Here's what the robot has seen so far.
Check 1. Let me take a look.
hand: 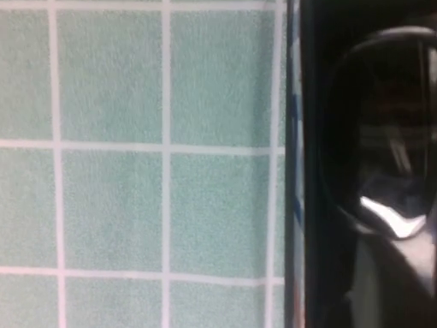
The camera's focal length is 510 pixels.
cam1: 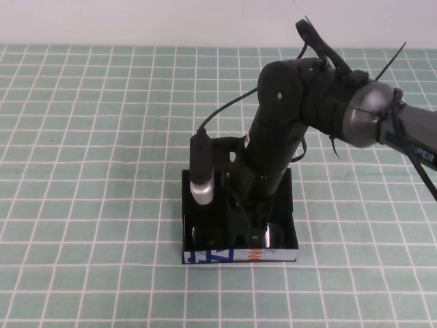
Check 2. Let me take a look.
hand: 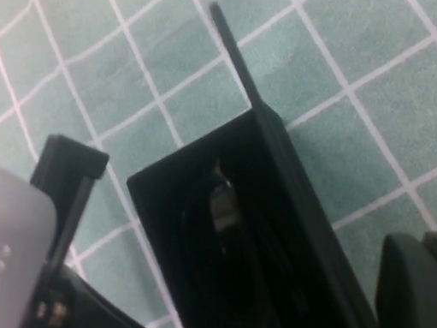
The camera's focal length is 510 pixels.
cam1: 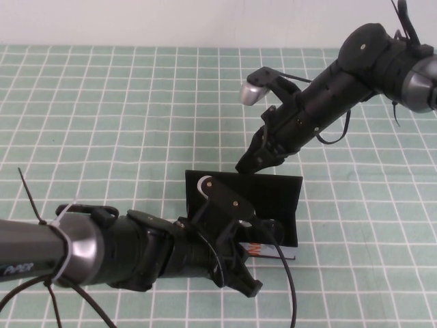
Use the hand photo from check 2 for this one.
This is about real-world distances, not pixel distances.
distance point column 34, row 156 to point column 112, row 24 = 8.5 centimetres
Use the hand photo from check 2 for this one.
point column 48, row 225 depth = 10.2 centimetres
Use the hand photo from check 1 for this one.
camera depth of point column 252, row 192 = 18.6 centimetres
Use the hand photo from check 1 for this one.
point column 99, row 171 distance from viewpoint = 19.0 centimetres
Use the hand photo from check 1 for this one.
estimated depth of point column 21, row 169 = 19.2 centimetres
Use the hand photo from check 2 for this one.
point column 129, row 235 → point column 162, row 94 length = 7.3 centimetres
